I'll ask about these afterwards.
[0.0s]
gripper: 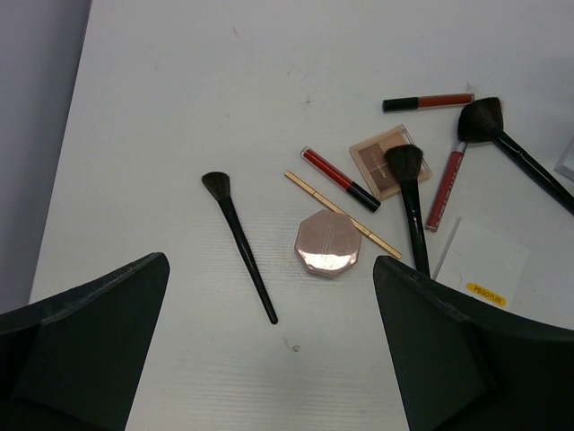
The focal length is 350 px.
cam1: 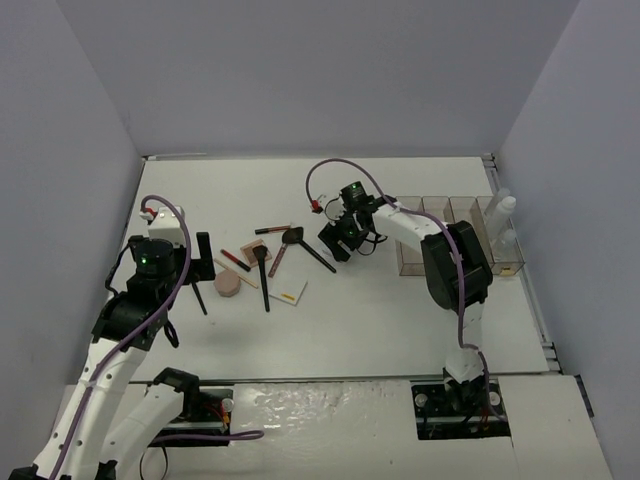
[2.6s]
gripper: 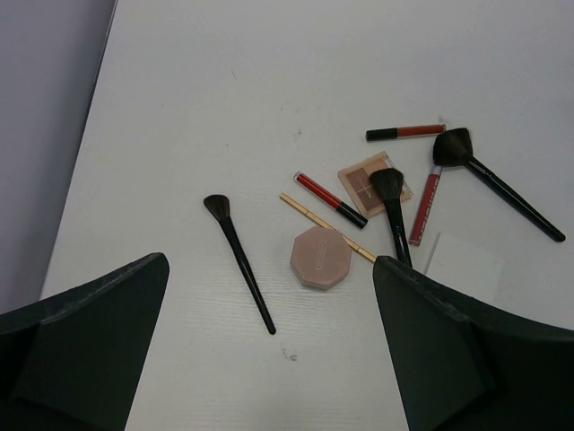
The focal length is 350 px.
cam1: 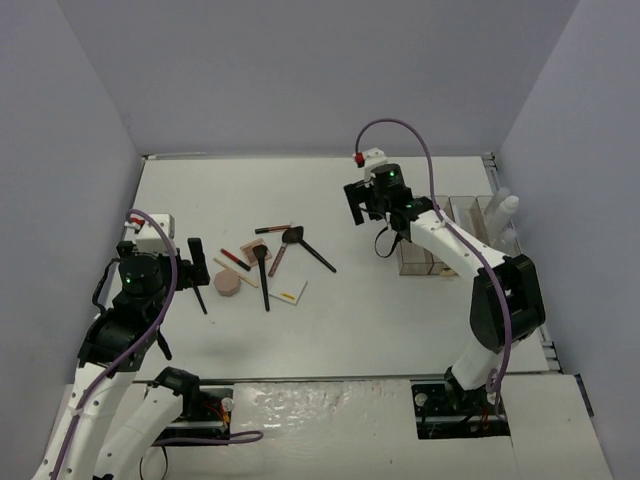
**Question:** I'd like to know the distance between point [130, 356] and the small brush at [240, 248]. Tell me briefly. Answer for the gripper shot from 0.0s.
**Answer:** Roughly 249 millimeters.

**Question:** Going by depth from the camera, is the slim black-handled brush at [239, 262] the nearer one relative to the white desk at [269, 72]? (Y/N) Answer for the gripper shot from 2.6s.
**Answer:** Y.

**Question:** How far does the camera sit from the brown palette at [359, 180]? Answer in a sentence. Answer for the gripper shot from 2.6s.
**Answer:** That's 425 millimeters.

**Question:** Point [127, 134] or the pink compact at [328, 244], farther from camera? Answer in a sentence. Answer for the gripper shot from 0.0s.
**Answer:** My answer is point [127, 134].

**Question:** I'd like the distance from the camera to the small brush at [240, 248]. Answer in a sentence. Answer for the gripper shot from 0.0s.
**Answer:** The camera is 364 millimeters from the small brush at [240, 248].

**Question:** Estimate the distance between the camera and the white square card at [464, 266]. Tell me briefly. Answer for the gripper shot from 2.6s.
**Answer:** Maybe 394 millimeters.

